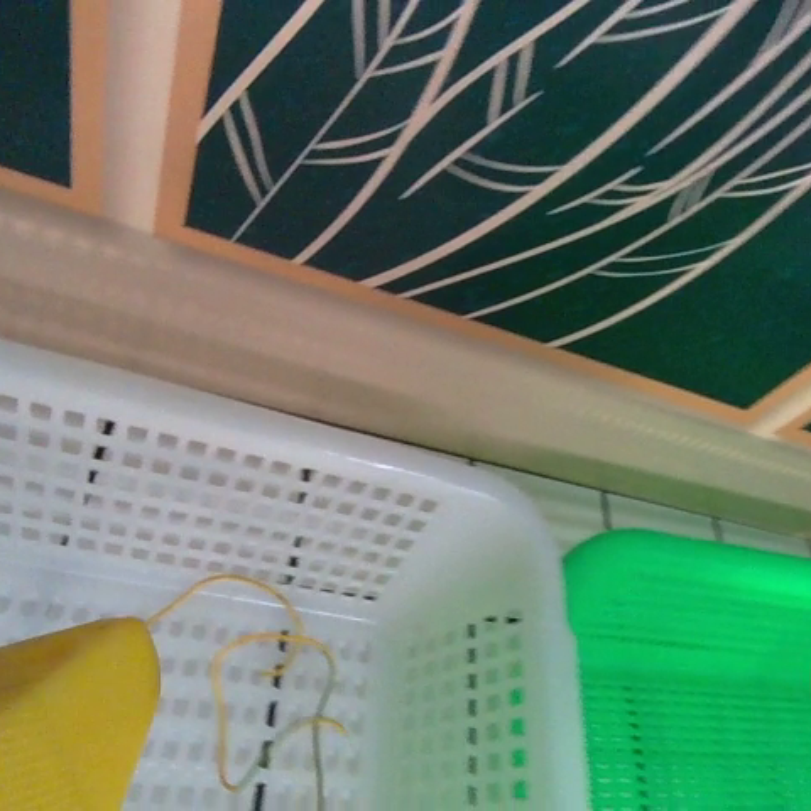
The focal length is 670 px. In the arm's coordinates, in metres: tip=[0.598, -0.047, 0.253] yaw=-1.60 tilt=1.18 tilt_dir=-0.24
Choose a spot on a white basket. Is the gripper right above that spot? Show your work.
White basket: at (100, 489)
Spot straight below the gripper: below the image
Error right in the image ≈ -0.073 m
Error up in the image ≈ 0.107 m
Image right, in the arm's axes = (cos(yaw), sin(yaw)) = (cos(-1.60), sin(-1.60)) = (-0.029, -1.000)
Image up, in the arm's axes = (-sin(yaw), cos(yaw)) = (1.000, -0.029)
Move = error right · image right + error up · image up = -0.073 · (-0.029, -1.000) + 0.107 · (1.000, -0.029) = (0.109, 0.070) m
New position = tip + move = (0.598, -0.047) + (0.109, 0.070) = (0.707, 0.023) m
Length of the move = √(0.109² + 0.070²) = 0.130 m
Lined up (within 0.02 m)? 0.130 ≥ 0.02, so no
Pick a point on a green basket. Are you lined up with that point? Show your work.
Green basket: at (698, 632)
Spot straight below the gripper: below the image
Error right in the image ≈ 0.240 m
Error up in the image ≈ 0.104 m
Image right, in the arm's axes = (cos(yaw), sin(yaw)) = (cos(-1.60), sin(-1.60)) = (-0.029, -1.000)
Image up, in the arm's axes = (-sin(yaw), cos(yaw)) = (1.000, -0.029)
Move = error right · image right + error up · image up = 0.240 · (-0.029, -1.000) + 0.104 · (1.000, -0.029) = (0.097, -0.243) m
New position = tip + move = (0.598, -0.047) + (0.097, -0.243) = (0.695, -0.290) m
Length of the move = √(0.097² + (-0.243)²) = 0.262 m
Lined up (within 0.02 m)? 0.262 ≥ 0.02, so no
